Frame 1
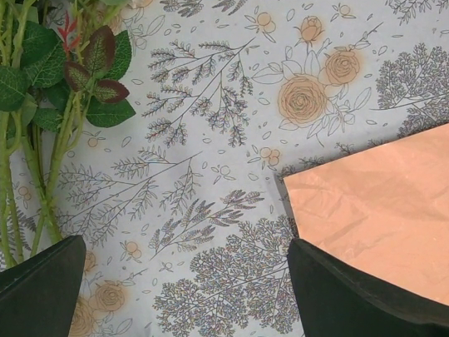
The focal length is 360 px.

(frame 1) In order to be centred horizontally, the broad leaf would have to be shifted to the right.
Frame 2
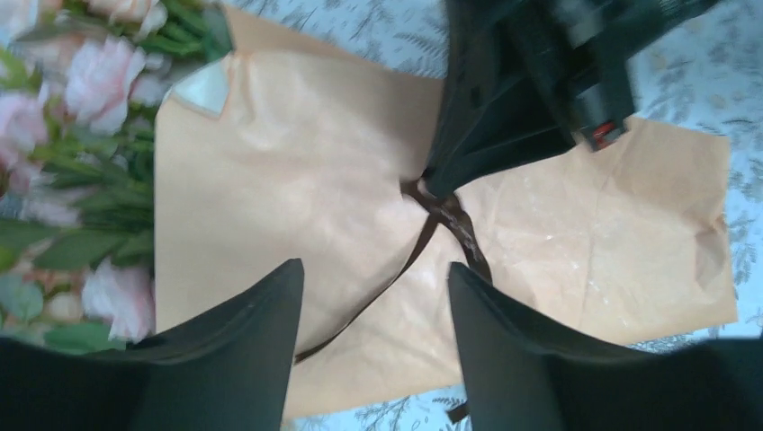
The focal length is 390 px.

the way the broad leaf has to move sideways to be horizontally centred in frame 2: right.
